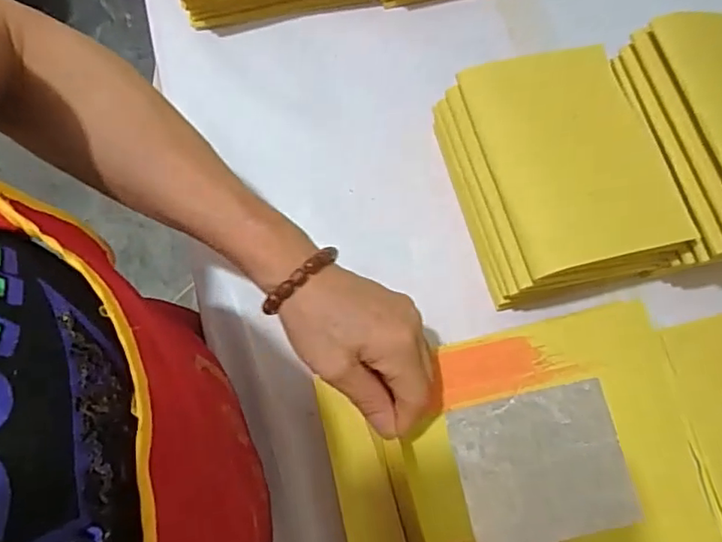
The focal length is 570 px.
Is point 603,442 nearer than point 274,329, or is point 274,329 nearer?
point 603,442

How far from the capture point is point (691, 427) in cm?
40.0

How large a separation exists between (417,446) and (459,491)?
38 mm

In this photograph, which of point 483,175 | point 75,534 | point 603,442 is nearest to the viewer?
point 75,534

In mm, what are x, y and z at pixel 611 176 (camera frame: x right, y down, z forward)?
(170, -64, 387)

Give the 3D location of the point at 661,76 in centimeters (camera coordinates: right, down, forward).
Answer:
(20.7, -13.4, 39.3)

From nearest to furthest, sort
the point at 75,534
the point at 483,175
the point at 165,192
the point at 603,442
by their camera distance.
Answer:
the point at 75,534 < the point at 165,192 < the point at 603,442 < the point at 483,175

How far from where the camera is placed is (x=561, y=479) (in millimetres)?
360

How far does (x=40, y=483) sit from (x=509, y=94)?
14.42 inches

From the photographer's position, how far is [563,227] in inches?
14.77

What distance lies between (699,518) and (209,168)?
1.254 feet

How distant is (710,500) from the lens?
38.7 cm

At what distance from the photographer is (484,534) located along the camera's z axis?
0.349 metres

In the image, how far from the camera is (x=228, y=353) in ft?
1.413

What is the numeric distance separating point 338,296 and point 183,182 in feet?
0.338

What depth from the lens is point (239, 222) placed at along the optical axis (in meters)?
0.306

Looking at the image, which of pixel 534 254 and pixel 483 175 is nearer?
pixel 534 254

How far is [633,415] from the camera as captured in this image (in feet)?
1.247

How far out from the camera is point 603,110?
39.7 centimetres

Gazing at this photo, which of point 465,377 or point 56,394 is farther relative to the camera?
point 465,377

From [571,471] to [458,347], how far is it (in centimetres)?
10.4

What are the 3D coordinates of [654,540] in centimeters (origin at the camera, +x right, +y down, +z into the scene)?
(18.2, 16.7, 35.4)

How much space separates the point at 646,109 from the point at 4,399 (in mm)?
411
